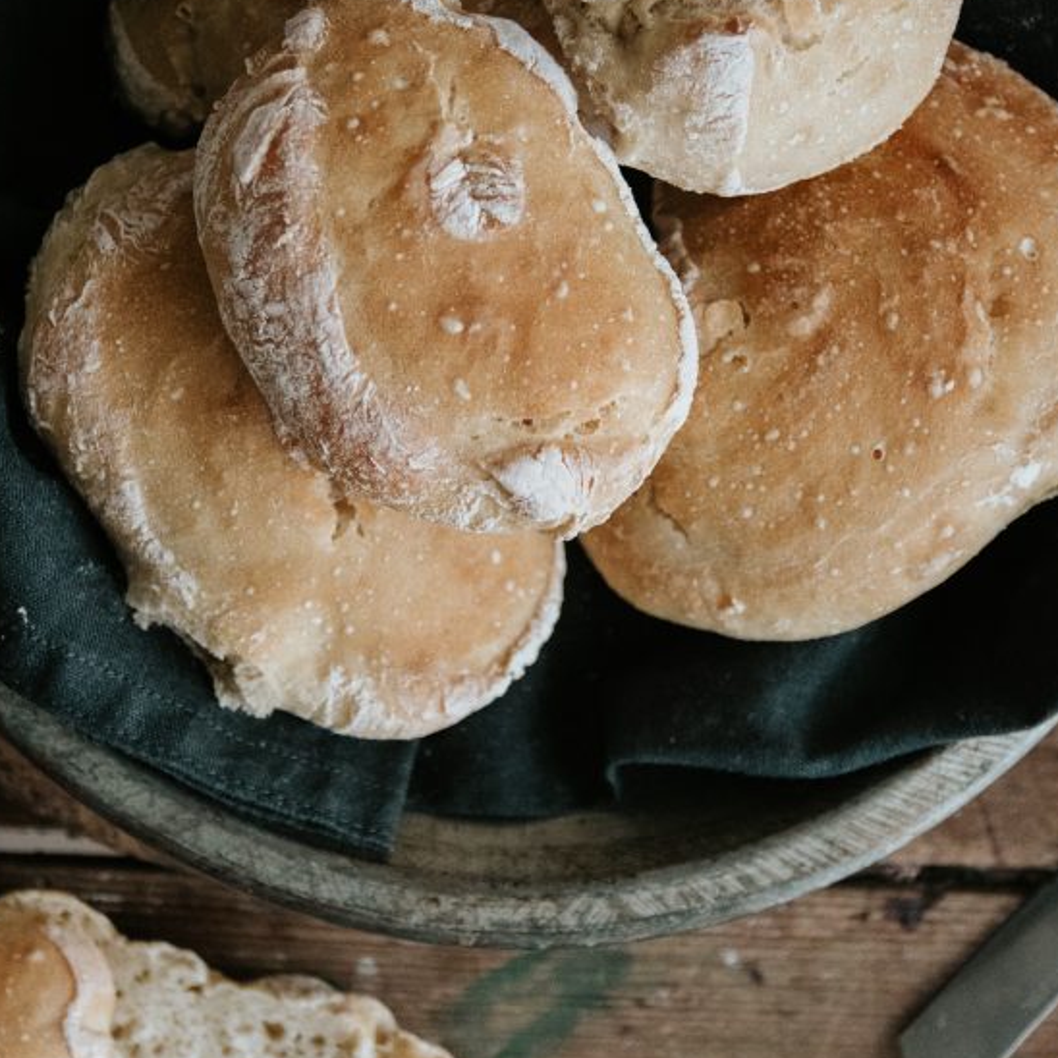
Q: Between pixel [323, 226] and pixel [587, 782], which is at greater depth?
A: pixel [587, 782]
Q: Quick check: how far is the bread roll located at [248, 499] from pixel [694, 22] in inches?
A: 4.0 inches
Q: For this image, determine the depth of the bread roll located at [248, 499]. (in inches)
A: 15.9 inches
Q: Give me the depth of pixel [769, 45]. (in inches)
A: 14.9 inches
Q: In this picture, how far from the camera is pixel [694, 22] in inches?
A: 14.8 inches
